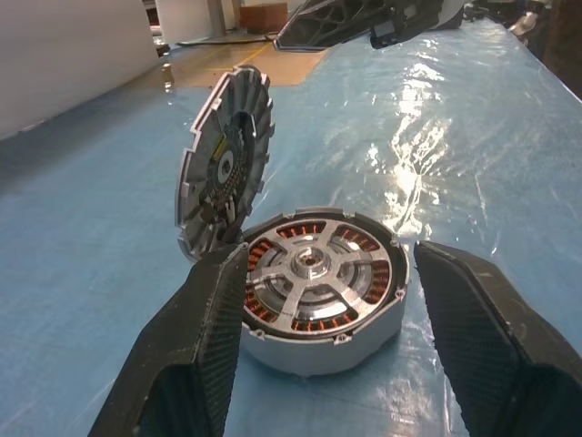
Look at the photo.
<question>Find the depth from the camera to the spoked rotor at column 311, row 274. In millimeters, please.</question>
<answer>176</answer>
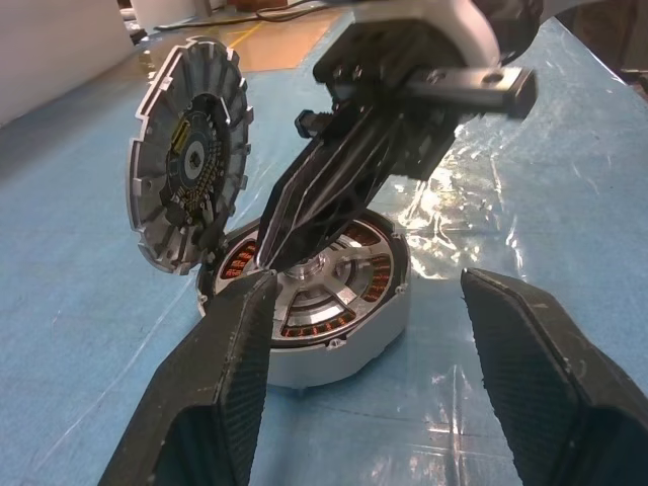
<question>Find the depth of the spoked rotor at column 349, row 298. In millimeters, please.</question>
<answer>163</answer>
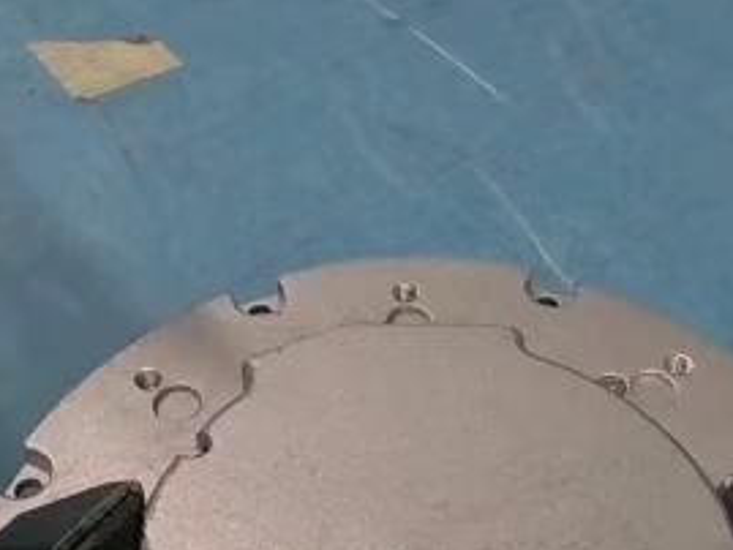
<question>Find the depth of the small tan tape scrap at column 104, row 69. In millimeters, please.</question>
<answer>239</answer>
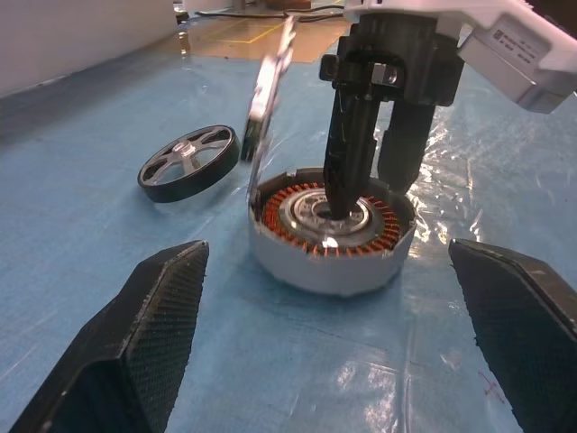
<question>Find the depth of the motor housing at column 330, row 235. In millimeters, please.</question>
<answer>191</answer>
